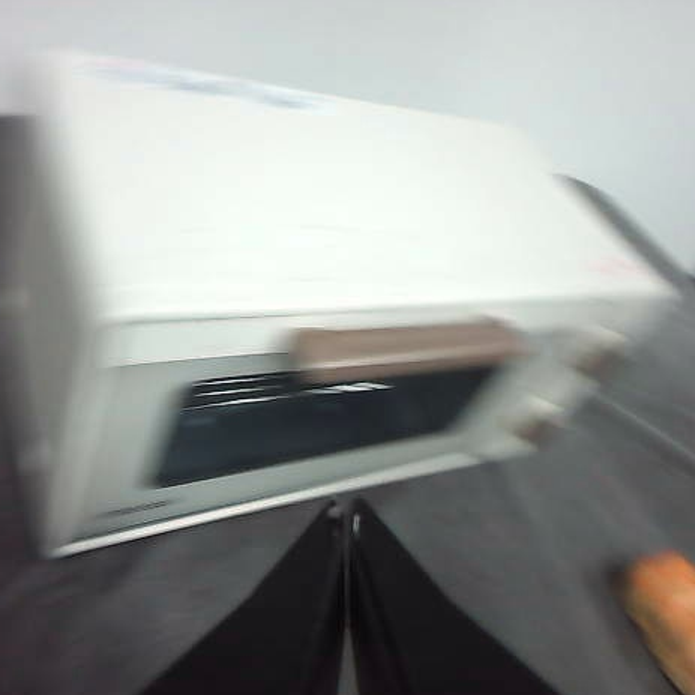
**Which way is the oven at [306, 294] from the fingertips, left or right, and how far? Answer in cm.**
1.9 cm left

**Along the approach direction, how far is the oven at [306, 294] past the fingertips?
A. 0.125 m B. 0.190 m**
B

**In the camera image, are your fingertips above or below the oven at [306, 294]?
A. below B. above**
A

